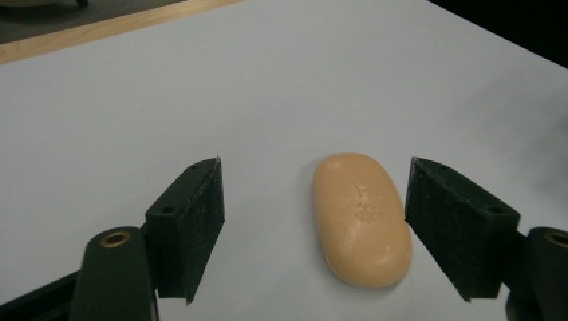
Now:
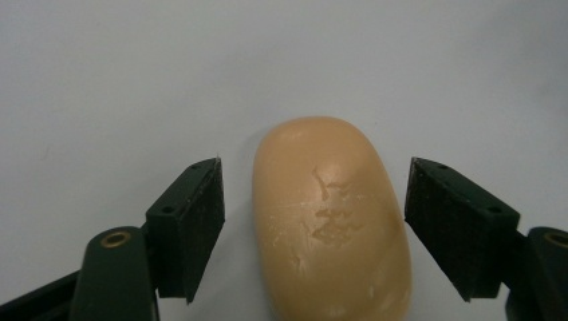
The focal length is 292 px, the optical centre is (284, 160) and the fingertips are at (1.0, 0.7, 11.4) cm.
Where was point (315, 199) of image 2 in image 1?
[354, 196]
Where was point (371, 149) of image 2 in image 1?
[386, 172]
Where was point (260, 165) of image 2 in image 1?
[319, 177]
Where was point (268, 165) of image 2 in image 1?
[325, 177]
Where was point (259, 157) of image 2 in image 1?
[317, 173]
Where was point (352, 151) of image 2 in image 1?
[375, 172]
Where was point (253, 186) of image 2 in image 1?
[313, 190]
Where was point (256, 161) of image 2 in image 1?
[315, 175]
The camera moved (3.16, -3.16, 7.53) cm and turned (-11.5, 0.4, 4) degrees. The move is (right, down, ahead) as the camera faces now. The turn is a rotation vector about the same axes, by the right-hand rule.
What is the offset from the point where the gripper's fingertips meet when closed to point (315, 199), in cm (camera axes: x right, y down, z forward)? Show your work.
Same point in image 1: (354, 196)
Lens distortion: small
Without the rotation = (354, 196) rotated by (11.5, -0.4, -4) degrees = (352, 132)
Parallax in y = 132 − 199 = -67 px
Pixels from centre = 132 − 160 = -28 px
Depth = (focal length × move down − pixels from centre × move ahead) / parallax = (292 × (-3.16) − (-28) × 7.53) / (-67) = (-922.72 − (-210.84)) / (-67) = -711.88 / (-67) = 10.6 cm
Right of the camera = (x − centre x) × depth / focal length = (315 − 284) × 10.6 / 292 = 1.1 cm
Down from the camera = (y − centre y) × depth / focal length = (199 − 160) × 10.6 / 292 = 1.4 cm
Offset = (right, down, depth) − fingertips = (1.1, 1.4, 10.6) − (1.0, 0.7, 11.4) = (0.1, 0.7, -0.8) cm
Between the fingers? yes
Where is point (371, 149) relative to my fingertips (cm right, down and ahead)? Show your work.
Same point in image 1: (386, 172)
Lens distortion: small
Without the rotation = (386, 172) rotated by (11.5, -0.4, -4) degrees = (384, 106)
Parallax in y = 106 − 149 = -43 px
Pixels from centre = 106 − 160 = -54 px
Depth = (focal length × move down − pixels from centre × move ahead) / parallax = (292 × (-3.16) − (-54) × 7.53) / (-43) = (-922.72 − (-406.62)) / (-43) = -516.1 / (-43) = 12.0 cm
Right of the camera = (x − centre x) × depth / focal length = (371 − 284) × 12.0 / 292 = 3.6 cm
Down from the camera = (y − centre y) × depth / focal length = (149 − 160) × 12.0 / 292 = -0.5 cm
Offset = (right, down, depth) − fingertips = (3.6, -0.5, 12.0) − (1.0, 0.7, 11.4) = (2.6, -1.2, 0.6) cm
Between the fingers? maybe
